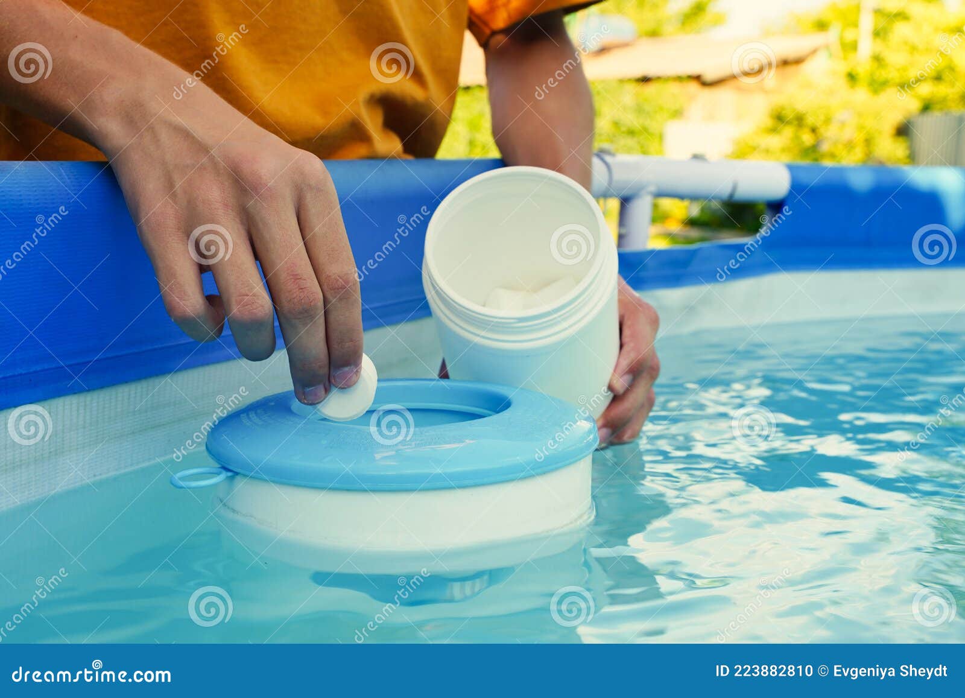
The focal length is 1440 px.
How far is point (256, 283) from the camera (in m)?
0.565
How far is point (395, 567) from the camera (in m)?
0.596
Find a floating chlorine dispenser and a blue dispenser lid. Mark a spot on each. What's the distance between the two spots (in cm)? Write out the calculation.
Floating chlorine dispenser: pixel (405, 467), depth: about 59.3 cm
Blue dispenser lid: pixel (406, 437), depth: about 62.3 cm
Gap in the image plane: about 1.1 cm
Depth gap = 62.3 - 59.3 = 3.0 cm
Straight-line distance = sqrt(gap in the image plane^2 + depth gap^2) = sqrt(1.1^2 + 3.0^2) = 3.2 cm
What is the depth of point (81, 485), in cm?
65.1
